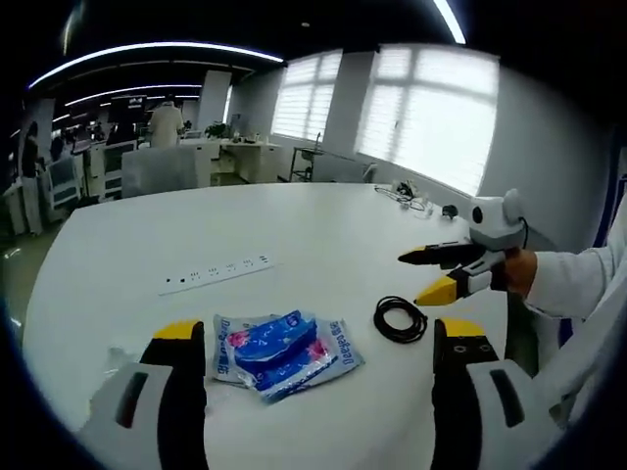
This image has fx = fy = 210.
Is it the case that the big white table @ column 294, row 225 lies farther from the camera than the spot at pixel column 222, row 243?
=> yes
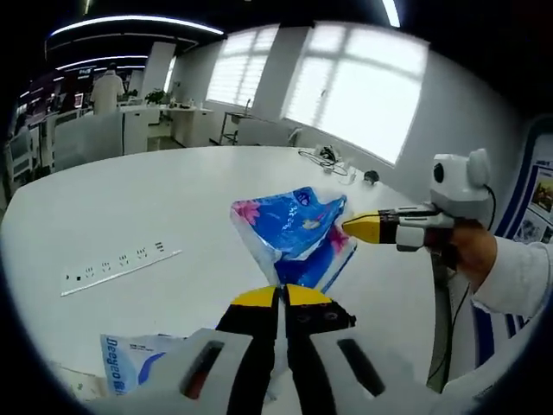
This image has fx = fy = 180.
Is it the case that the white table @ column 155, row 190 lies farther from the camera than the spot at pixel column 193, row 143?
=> no
